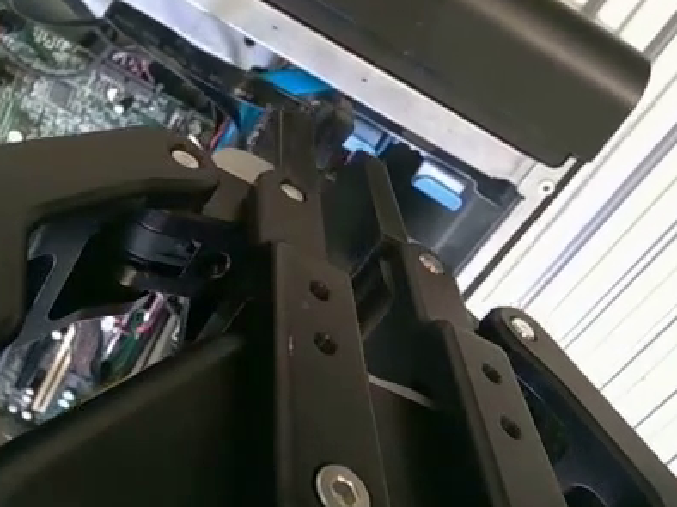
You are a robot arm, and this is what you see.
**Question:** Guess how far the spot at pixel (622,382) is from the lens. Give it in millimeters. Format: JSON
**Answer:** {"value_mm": 449}

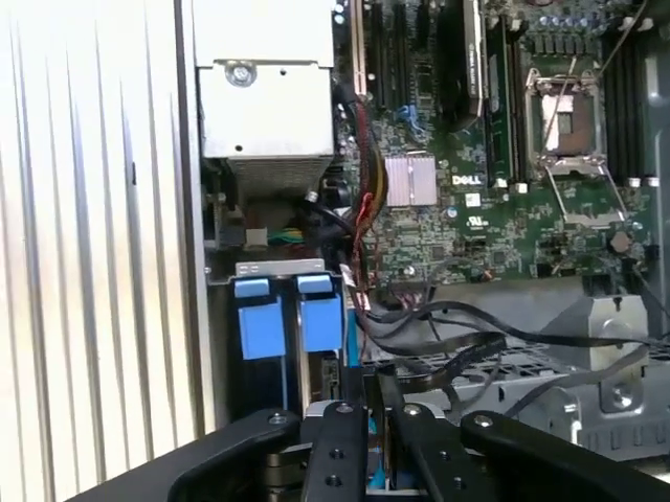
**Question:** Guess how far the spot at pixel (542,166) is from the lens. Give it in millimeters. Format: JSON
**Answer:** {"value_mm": 375}

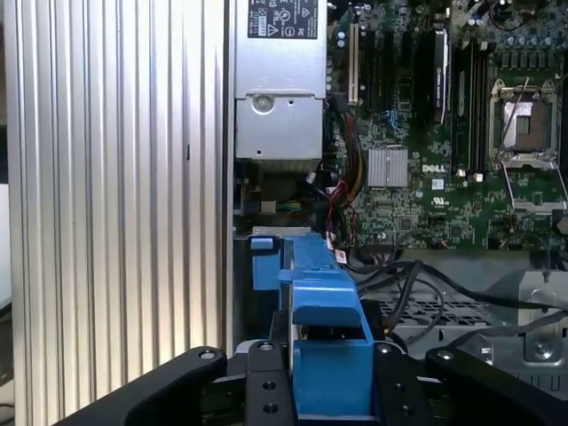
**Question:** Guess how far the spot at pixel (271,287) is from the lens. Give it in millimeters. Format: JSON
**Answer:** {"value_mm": 266}

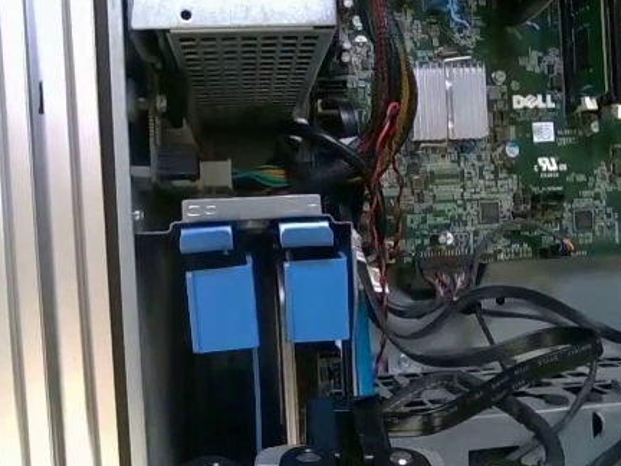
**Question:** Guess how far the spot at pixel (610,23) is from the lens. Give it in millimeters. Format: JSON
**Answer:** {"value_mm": 339}

